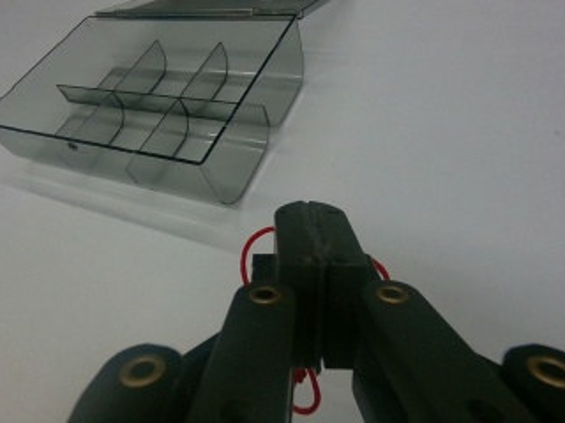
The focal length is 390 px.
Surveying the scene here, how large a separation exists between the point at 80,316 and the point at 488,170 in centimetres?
22.1

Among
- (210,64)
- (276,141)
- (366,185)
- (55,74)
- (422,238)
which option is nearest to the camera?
(422,238)

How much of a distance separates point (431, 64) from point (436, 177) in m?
0.092

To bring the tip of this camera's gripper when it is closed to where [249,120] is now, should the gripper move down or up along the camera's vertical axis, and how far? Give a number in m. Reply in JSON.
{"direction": "up", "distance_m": 0.055}

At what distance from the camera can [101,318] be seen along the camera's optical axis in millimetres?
192

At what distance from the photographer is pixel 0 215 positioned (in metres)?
0.254

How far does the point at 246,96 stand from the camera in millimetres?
195

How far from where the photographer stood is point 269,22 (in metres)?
0.241

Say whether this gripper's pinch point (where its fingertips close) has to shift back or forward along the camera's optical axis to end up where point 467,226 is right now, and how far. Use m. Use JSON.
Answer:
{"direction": "forward", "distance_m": 0.067}

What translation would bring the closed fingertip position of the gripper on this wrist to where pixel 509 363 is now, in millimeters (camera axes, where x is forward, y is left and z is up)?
(-55, -28, -16)

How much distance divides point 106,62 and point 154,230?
0.614ft

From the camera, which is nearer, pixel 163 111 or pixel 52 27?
pixel 163 111

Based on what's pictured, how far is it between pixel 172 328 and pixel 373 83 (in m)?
0.190

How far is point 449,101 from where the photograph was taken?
0.740 feet

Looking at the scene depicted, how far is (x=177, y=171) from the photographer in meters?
0.190

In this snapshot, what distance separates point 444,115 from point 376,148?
0.144ft

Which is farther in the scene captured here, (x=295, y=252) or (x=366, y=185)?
(x=366, y=185)

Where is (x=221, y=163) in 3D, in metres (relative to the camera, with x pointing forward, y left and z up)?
(0.187, 0.030, 0.024)

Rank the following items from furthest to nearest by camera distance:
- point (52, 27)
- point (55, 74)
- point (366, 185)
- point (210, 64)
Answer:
point (52, 27) > point (55, 74) > point (210, 64) > point (366, 185)

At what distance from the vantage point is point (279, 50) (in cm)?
21.8

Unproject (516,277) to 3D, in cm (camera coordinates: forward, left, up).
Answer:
(16.1, -9.7, -2.8)

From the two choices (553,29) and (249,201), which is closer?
(249,201)

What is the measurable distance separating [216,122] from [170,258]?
3.73 inches

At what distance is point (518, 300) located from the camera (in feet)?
0.512

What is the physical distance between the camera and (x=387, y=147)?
0.215 meters

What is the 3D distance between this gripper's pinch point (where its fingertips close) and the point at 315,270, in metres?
0.035

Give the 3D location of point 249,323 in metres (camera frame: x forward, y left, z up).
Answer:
(0.064, 0.006, -0.019)
